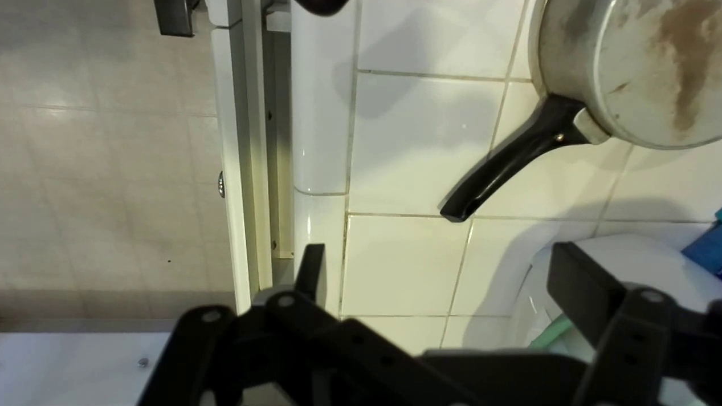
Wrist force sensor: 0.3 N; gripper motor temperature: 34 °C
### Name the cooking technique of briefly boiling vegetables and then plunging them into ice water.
Blanching.

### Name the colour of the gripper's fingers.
Black.

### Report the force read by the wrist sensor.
0.3 N

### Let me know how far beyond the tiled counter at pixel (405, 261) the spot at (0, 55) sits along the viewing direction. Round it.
77cm

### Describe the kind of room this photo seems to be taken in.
It looks like a kitchen, with a drawer open below the worktop.

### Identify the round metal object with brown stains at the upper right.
It is a metal cooking pot or pan with a long handle.

